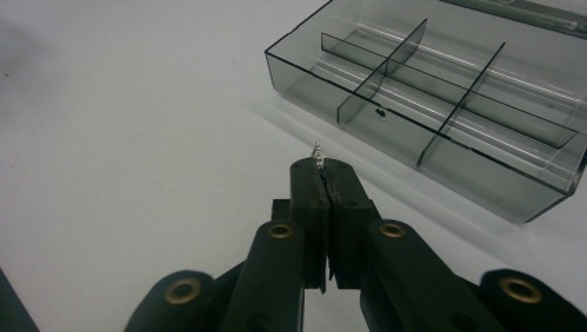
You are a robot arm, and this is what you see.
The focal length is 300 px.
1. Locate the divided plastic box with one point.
(443, 104)
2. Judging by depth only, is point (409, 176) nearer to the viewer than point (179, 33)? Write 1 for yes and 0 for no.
1
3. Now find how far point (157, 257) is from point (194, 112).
11.9 cm
